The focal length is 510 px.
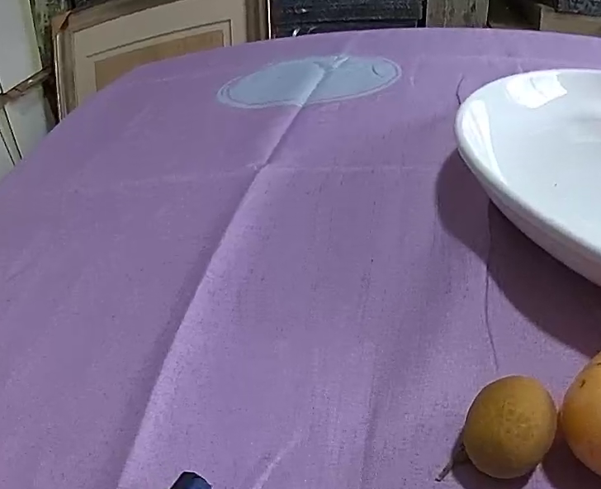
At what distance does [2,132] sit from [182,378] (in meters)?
1.377

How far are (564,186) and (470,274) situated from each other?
83 mm

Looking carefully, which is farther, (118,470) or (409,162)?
(409,162)

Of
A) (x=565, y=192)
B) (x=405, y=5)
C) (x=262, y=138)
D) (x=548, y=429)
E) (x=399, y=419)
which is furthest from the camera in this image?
(x=405, y=5)

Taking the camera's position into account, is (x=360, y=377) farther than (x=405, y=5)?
No

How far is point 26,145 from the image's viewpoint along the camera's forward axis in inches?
52.31

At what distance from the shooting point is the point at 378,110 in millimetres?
365

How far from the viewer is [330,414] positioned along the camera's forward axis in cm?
15.9

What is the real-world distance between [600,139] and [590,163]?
4.1cm

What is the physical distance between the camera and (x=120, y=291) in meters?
0.234

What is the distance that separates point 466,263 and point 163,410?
13.6cm

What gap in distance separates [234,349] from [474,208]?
13.5 cm

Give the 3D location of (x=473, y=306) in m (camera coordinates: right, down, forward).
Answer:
(0.066, 0.023, 0.186)

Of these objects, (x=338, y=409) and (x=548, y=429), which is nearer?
(x=548, y=429)

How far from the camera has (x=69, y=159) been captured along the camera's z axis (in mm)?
403

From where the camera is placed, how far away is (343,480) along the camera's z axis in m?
0.138

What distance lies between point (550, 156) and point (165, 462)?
0.245 meters

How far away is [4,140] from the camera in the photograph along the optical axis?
1243mm

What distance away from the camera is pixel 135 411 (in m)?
0.173

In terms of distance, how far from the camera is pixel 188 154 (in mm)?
350

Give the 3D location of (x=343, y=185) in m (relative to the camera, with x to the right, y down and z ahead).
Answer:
(0.023, -0.032, 0.278)

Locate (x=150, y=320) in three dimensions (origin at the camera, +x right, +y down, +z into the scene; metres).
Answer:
(-0.066, 0.031, 0.212)

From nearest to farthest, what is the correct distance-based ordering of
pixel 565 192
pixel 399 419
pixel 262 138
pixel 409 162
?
1. pixel 399 419
2. pixel 565 192
3. pixel 409 162
4. pixel 262 138
